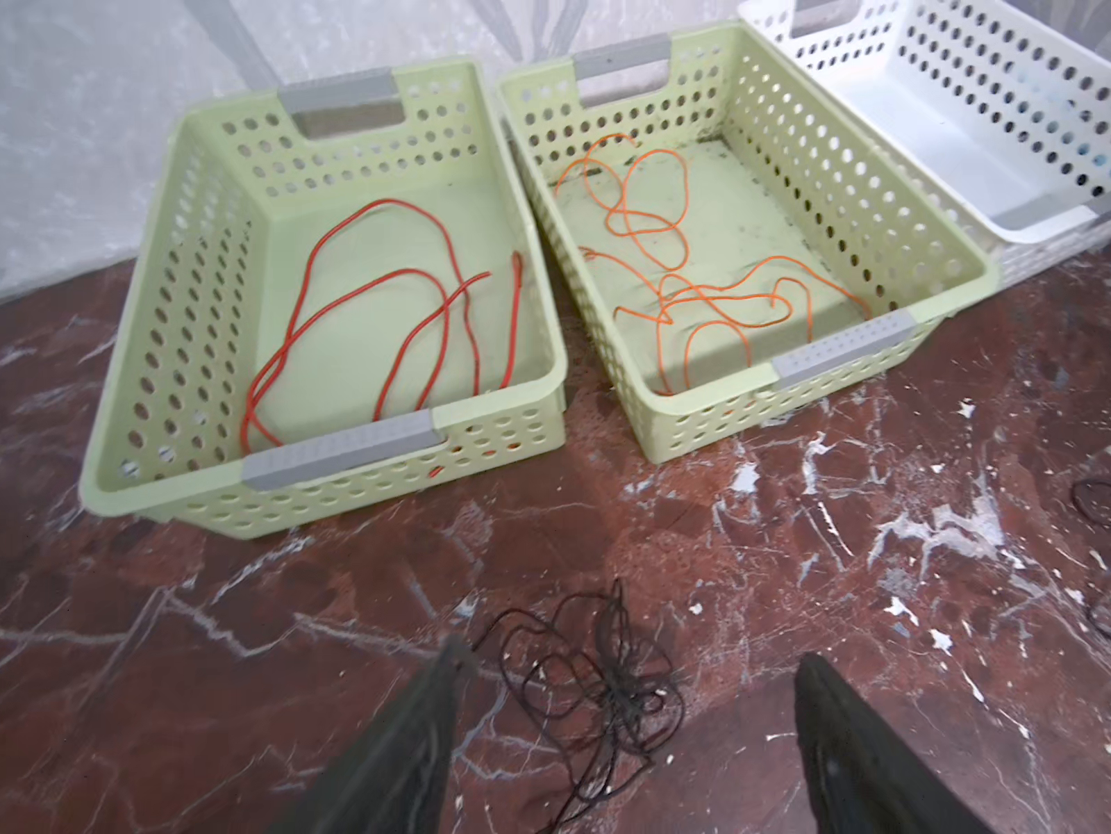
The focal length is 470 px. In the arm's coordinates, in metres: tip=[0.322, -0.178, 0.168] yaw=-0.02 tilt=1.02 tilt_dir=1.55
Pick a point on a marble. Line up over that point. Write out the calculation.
Marble: at (177, 661)
Going straight down, the gripper lands at: (623, 707)
Gap right in the image ≈ -0.230 m
Gap up in the image ≈ 0.021 m
Image right, in the arm's axes = (cos(yaw), sin(yaw)) = (cos(-0.02), sin(-0.02)) = (1.000, -0.020)
Image up, in the arm's axes = (-sin(yaw), cos(yaw)) = (0.020, 1.000)
Move = gap right · image right + gap up · image up = -0.230 · (1.000, -0.020) + 0.021 · (0.020, 1.000) = (-0.230, 0.026) m
Target = tip + move = (0.322, -0.178) + (-0.230, 0.026) = (0.092, -0.152) m
Length of the move = √((-0.230)² + 0.026²) = 0.231 m
Lined up already (within 0.02 m)? 0.231 ≥ 0.02, so no
